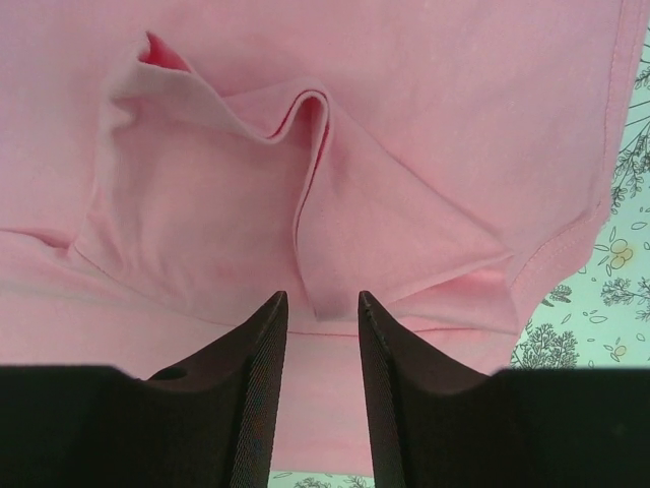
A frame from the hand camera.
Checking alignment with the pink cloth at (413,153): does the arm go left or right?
Right.
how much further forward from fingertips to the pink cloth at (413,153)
Approx. 2.7 in.
